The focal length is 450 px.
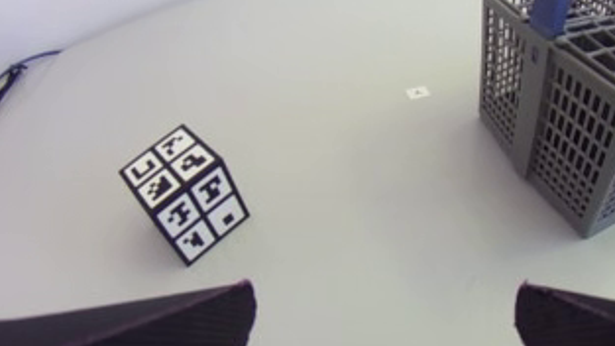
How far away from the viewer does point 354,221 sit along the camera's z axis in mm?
303

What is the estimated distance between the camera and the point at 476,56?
0.41 metres

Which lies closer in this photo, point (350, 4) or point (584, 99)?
point (584, 99)

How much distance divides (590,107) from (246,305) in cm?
20.0

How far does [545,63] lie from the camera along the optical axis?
216 millimetres

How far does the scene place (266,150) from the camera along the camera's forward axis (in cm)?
37.1

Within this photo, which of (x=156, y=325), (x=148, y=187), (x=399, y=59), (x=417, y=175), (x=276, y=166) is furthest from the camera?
(x=399, y=59)

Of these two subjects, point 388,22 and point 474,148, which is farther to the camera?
point 388,22

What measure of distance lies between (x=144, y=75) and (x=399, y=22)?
30.9cm

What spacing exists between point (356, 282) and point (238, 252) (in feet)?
0.29

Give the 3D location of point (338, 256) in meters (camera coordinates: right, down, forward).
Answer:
(0.020, 0.054, 0.286)

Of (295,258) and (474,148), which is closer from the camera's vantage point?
(295,258)

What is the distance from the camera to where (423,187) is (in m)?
0.31

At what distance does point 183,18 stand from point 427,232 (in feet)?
1.61

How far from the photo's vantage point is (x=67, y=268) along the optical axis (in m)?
0.33

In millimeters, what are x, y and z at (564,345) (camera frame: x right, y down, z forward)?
(51, 35, 74)

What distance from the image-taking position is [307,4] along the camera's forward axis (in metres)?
0.55

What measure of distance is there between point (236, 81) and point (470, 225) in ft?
0.93

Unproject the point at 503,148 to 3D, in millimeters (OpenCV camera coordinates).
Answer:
(147, -19, 311)

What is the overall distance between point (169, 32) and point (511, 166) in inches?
19.01

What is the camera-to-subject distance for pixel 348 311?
257 mm

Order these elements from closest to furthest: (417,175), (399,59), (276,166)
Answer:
(417,175)
(276,166)
(399,59)

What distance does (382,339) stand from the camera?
0.24m
